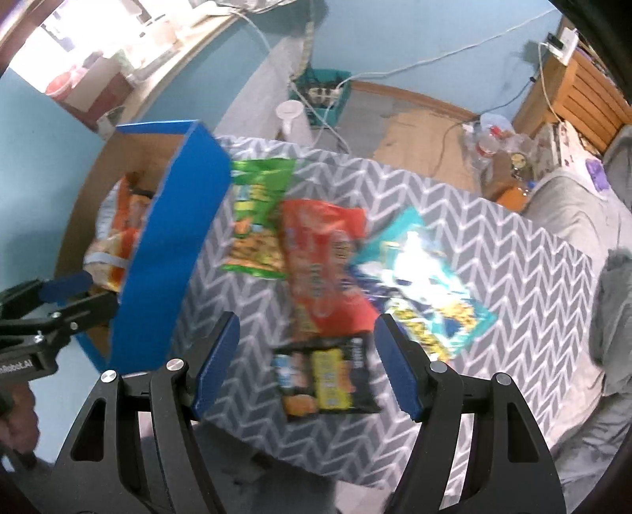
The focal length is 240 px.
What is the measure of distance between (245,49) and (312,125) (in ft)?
1.646

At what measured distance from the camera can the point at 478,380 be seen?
0.064m

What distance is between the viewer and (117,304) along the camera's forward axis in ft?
0.393

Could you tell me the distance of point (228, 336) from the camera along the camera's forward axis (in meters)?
0.094

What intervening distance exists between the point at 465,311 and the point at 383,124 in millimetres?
1137

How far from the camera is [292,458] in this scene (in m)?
0.217

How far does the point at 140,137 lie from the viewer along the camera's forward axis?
0.932 ft

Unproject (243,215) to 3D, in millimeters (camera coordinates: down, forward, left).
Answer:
(-40, 236, 61)

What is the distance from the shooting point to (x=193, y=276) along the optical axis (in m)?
0.293

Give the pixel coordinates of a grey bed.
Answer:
(584, 206)

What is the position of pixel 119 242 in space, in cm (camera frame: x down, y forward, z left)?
(-1.3, 19.8, 19.0)

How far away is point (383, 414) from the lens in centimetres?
21.3

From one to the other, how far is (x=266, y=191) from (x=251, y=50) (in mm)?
840

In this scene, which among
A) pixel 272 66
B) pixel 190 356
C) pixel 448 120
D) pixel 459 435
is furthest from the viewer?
pixel 448 120

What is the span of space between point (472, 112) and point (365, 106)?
23.50 inches

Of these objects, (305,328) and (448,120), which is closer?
(305,328)

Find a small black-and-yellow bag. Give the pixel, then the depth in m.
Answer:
[328, 379], 0.207 m

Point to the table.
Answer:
(493, 253)

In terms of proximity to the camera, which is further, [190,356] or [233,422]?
[233,422]

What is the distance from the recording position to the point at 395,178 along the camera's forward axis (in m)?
0.267
